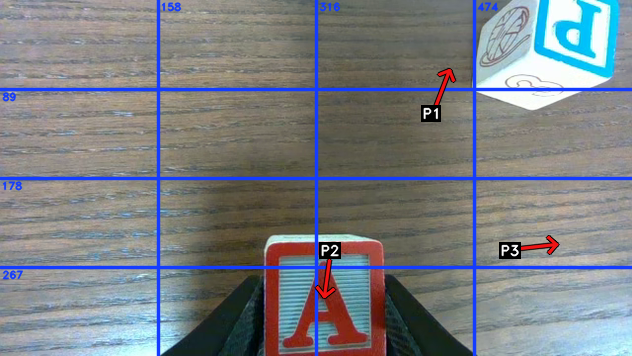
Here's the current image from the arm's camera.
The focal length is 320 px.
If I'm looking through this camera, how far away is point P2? about 7.7 cm
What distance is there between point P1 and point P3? about 8.0 cm
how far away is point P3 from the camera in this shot about 12.4 cm
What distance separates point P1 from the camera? about 12.6 cm
